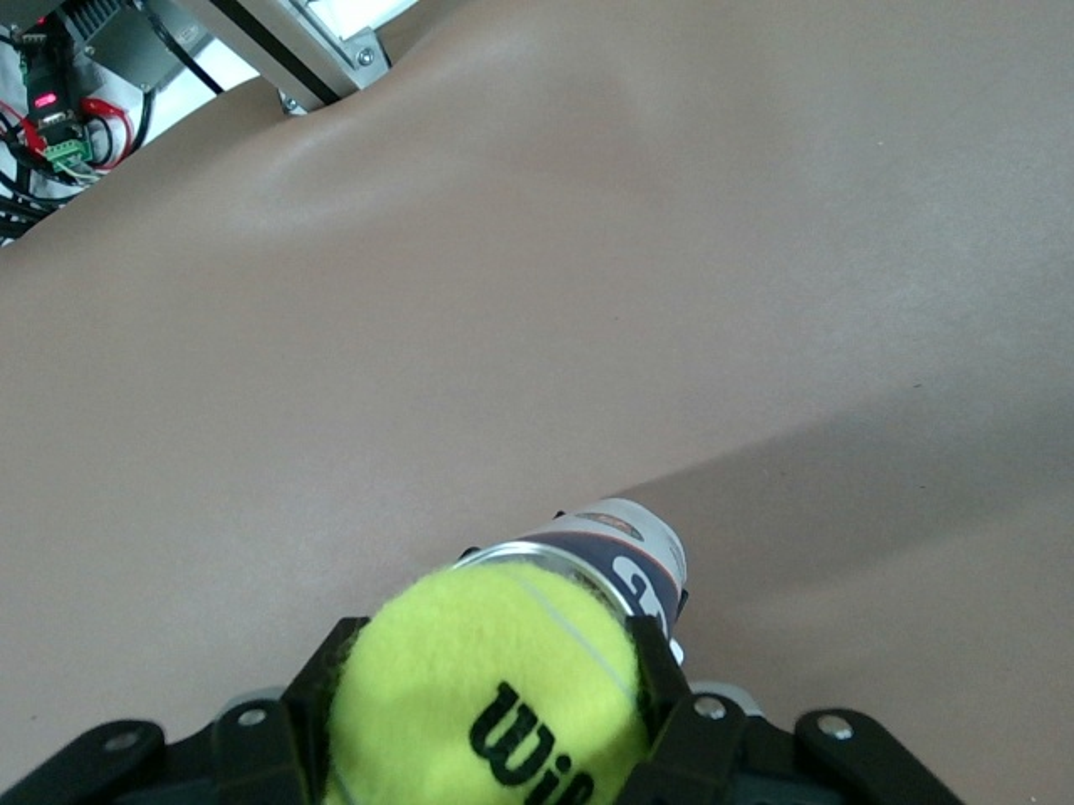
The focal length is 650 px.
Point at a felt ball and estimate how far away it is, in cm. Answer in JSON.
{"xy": [487, 691], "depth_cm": 11.0}
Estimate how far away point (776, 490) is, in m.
0.361
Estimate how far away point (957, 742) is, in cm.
33.6
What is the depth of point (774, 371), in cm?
36.4
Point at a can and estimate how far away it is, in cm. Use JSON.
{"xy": [609, 545], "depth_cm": 19.3}
